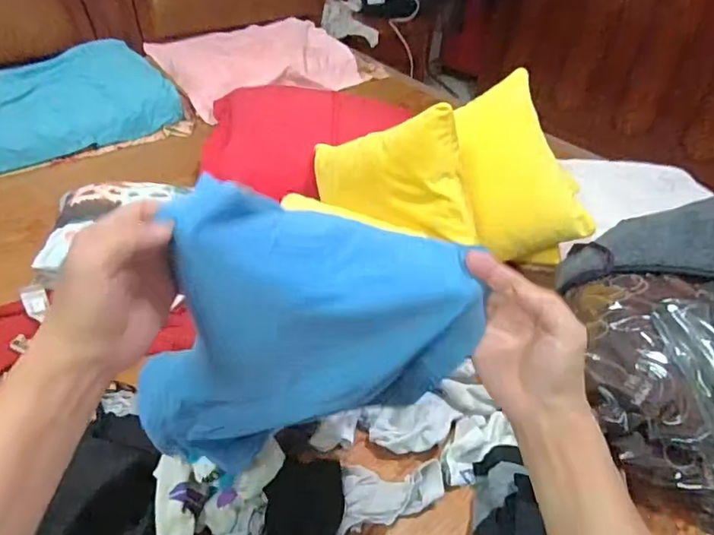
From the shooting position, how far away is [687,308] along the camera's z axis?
78.9 centimetres

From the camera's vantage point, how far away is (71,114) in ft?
4.388

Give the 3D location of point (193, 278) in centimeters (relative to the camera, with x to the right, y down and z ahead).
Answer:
(-11.6, 0.8, 37.2)

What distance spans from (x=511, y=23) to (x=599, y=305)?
2.055 m

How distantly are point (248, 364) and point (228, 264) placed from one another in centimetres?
12.2

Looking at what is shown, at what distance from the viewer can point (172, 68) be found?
169.9cm

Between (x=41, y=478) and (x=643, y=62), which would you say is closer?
(x=41, y=478)

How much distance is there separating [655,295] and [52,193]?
1.342m

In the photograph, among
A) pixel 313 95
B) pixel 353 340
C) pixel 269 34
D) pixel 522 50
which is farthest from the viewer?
pixel 522 50

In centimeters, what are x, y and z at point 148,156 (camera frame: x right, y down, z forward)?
(-57.0, -30.5, 143.8)

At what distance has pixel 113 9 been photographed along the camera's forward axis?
1.632 m

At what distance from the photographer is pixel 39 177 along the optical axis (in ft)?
4.285

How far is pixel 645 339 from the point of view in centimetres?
77.5

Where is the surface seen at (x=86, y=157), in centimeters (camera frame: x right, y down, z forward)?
(-70.3, -28.5, 136.5)

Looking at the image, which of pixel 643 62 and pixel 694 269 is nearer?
pixel 694 269

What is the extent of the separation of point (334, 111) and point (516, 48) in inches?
64.30

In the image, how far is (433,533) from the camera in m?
0.721

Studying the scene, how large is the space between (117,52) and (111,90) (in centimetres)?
17.8

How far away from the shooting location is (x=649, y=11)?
6.782 feet

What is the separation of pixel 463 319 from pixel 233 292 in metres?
0.188

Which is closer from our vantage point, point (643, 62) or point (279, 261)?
point (279, 261)

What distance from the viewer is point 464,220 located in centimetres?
90.9

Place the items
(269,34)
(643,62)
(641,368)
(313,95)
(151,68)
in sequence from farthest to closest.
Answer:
(643,62)
(269,34)
(151,68)
(313,95)
(641,368)
